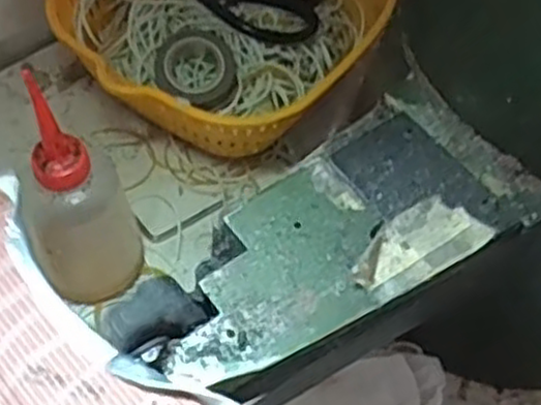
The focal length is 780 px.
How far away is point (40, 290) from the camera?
28.4cm

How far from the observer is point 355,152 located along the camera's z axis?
334 millimetres

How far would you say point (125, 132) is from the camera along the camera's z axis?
553 mm

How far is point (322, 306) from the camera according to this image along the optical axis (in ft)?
0.973

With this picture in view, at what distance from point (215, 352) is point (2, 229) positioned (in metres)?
0.097

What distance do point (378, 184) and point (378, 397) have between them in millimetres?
183

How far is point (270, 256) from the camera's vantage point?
30.6 centimetres

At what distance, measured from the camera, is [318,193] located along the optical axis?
0.323 m

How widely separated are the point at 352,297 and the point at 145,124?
0.978ft

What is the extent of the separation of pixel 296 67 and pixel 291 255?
0.265 metres

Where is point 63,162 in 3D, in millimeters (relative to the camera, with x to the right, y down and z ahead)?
(-108, -21, 401)

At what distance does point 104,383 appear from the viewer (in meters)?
0.263

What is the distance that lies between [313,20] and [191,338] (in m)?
0.327

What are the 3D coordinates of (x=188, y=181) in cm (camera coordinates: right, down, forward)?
(-5.7, -1.5, 53.8)

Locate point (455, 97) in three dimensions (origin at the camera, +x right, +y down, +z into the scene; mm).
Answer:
(80, -46, 345)

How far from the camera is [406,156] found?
0.336 m

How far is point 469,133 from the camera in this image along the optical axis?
0.344 m
